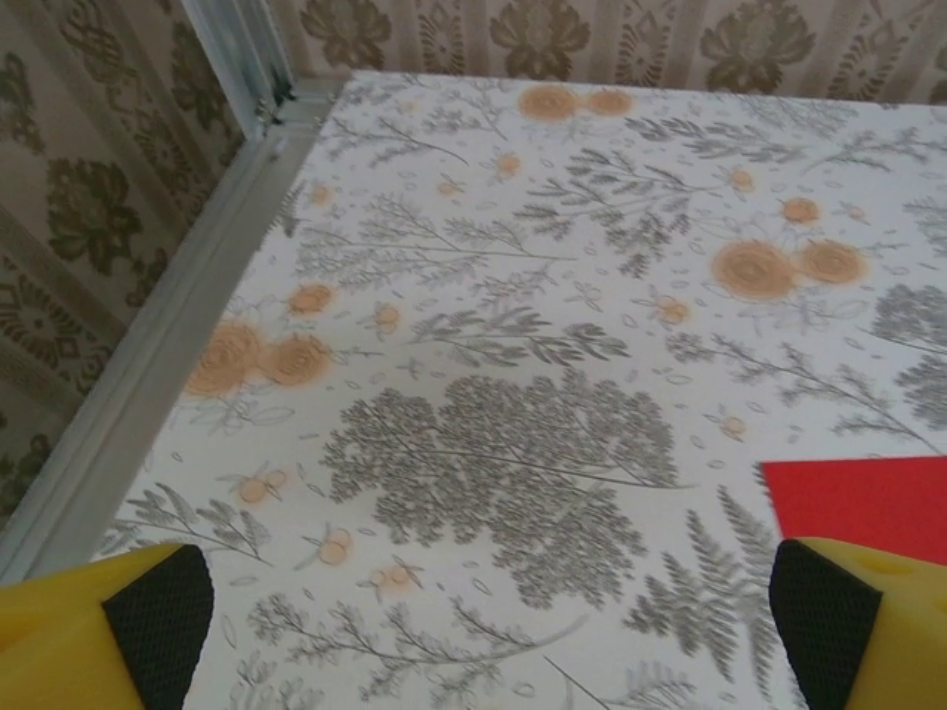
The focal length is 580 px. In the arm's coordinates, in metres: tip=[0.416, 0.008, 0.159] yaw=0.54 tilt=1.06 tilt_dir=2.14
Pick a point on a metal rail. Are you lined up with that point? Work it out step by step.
Metal rail: pixel (162, 355)
Where the gripper would land, going straight down: (507, 670)
Error right in the picture ≈ -0.181 m
Error up in the picture ≈ 0.152 m
Picture right, in the arm's axes = (cos(yaw), sin(yaw)) = (cos(0.54), sin(0.54)) = (0.858, 0.514)
Picture up, in the arm's axes = (-sin(yaw), cos(yaw)) = (-0.514, 0.858)
Move = error right × picture right + error up × picture up = -0.181 × (0.858, 0.514) + 0.152 × (-0.514, 0.858) = (-0.233, 0.037) m
Goal = tip + move = (0.416, 0.008) + (-0.233, 0.037) = (0.183, 0.045) m
Length of the move = √((-0.233)² + 0.037²) = 0.236 m
Lined up (within 0.02 m)? 0.236 ≥ 0.02, so no
